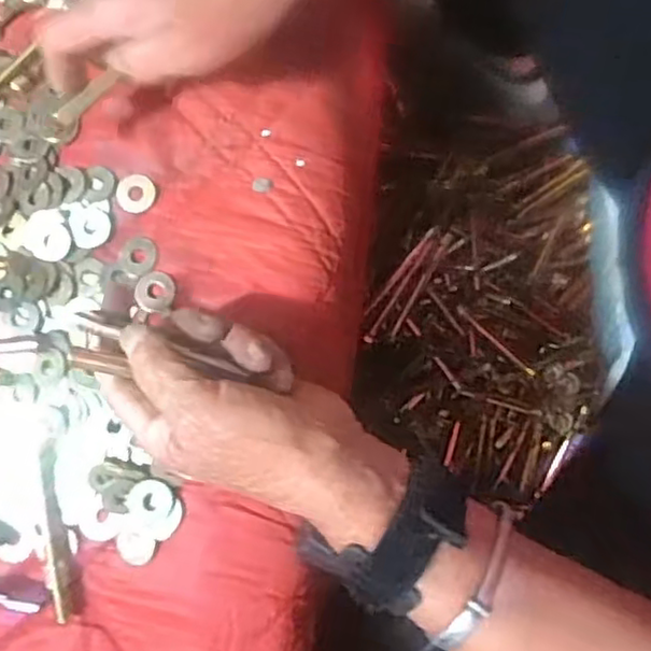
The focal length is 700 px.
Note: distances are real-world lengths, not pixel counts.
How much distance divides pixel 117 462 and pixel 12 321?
0.317ft

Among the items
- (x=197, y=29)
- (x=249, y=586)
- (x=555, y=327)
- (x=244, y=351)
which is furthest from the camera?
(x=555, y=327)

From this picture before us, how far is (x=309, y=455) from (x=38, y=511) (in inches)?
6.87

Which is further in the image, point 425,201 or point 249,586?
point 425,201

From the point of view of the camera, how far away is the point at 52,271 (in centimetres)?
38.6

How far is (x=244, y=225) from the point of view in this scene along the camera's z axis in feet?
1.242

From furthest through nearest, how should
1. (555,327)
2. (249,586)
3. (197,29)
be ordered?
(555,327), (249,586), (197,29)

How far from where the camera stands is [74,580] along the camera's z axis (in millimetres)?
374

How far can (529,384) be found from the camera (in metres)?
0.667

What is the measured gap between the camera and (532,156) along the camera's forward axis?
750 millimetres

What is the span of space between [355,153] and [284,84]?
2.23 inches

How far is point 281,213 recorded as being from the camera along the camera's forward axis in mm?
379

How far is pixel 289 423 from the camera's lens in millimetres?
296

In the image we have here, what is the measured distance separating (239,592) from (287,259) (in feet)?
0.554

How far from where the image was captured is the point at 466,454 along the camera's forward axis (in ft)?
2.427

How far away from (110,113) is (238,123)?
7.5 cm

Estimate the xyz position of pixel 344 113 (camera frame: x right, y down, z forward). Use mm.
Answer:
(11, -123, 396)

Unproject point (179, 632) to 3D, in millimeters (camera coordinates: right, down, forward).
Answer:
(-73, 150, 368)

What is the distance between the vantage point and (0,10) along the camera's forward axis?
1.296 feet

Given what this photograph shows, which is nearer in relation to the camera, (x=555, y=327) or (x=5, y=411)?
(x=5, y=411)

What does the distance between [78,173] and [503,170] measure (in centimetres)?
49.2

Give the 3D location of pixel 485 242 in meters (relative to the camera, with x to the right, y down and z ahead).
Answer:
(0.149, -0.079, 0.655)

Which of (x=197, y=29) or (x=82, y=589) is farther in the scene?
(x=82, y=589)
